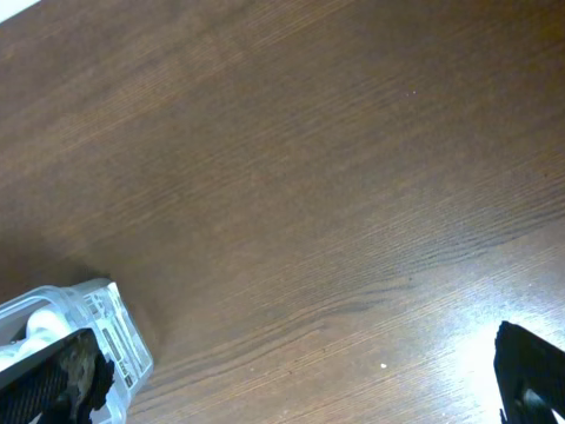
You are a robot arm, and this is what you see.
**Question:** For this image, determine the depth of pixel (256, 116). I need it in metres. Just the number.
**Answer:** 0.376

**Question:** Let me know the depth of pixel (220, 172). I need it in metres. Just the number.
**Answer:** 0.380

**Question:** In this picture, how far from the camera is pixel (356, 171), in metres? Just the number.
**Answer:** 0.372

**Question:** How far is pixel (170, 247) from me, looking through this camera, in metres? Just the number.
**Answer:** 0.386

